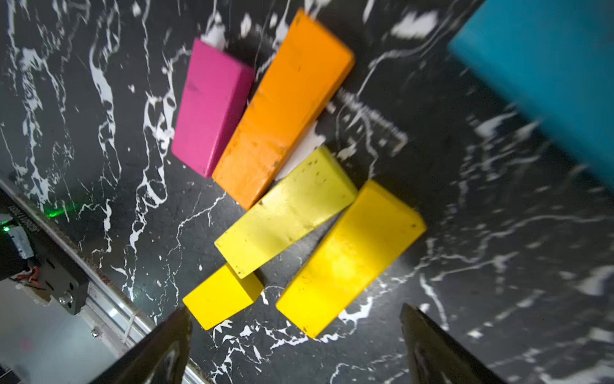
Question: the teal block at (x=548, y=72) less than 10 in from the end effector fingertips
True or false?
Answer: True

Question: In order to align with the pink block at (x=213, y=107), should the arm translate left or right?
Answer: left

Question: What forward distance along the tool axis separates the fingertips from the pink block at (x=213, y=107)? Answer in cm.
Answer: 5.4 cm along the approach axis.

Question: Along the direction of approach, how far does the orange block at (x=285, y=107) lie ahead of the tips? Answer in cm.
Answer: 4.2 cm along the approach axis.

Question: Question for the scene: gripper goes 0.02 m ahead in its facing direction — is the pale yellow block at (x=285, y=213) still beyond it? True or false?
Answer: True

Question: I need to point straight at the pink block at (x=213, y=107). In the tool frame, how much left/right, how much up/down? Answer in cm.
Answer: The sideways and vertical offset from the gripper's axis to the pink block at (x=213, y=107) is 4.5 cm left and 7.6 cm up.

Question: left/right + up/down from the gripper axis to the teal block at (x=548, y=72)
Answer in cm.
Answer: In the gripper's own frame, pointing the fingers straight at the teal block at (x=548, y=72) calls for a shift of 7.9 cm right and 9.0 cm up.

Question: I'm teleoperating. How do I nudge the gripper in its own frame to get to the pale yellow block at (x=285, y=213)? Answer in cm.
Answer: It's 0.8 cm left, 2.9 cm up and 3.5 cm forward.

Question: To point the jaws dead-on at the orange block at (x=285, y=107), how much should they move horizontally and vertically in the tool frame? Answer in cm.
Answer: Aligning the claw with the orange block at (x=285, y=107) in gripper coordinates takes 0.7 cm left and 7.7 cm up.

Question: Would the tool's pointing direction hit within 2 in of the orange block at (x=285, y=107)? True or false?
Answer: False

